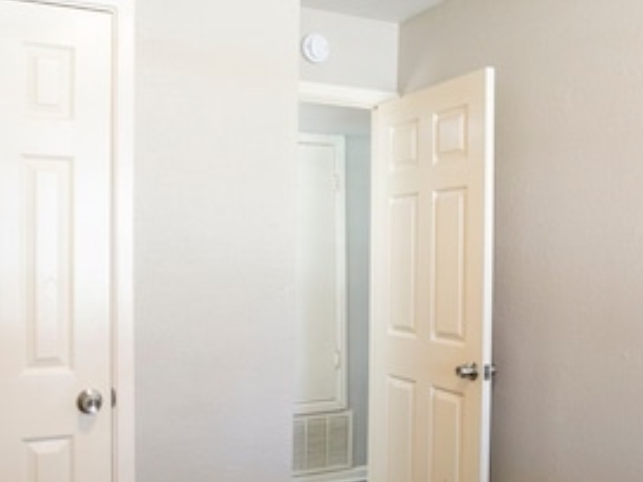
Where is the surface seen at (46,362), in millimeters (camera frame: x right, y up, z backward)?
(-792, -351, -1879)

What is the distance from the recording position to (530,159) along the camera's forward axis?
2.63 meters

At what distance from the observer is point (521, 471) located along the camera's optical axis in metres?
2.60

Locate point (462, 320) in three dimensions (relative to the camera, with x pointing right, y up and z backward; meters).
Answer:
(0.54, -0.32, -2.67)

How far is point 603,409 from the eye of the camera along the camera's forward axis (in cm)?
230

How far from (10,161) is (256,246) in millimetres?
774

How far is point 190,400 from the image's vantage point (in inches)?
81.4

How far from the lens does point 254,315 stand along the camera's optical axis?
7.14 feet

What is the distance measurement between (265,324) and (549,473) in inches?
47.4

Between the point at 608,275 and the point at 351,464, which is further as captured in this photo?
the point at 351,464

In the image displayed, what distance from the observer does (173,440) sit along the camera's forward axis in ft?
6.68

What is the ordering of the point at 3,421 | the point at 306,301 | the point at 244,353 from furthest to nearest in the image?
the point at 306,301 > the point at 244,353 > the point at 3,421

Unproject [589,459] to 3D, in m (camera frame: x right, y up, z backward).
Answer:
(0.92, -0.76, -2.34)

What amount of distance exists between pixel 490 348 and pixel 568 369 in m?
0.29

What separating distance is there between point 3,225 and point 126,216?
34 cm

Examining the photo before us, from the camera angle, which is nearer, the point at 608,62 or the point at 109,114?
the point at 109,114

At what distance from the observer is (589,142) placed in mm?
2402

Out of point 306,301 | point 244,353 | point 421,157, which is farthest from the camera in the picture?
point 306,301

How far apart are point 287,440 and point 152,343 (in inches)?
23.0

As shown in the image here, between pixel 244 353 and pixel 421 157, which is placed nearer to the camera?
pixel 244 353

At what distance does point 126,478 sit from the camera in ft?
6.39

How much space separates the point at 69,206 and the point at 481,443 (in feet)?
5.57

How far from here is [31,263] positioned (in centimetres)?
187
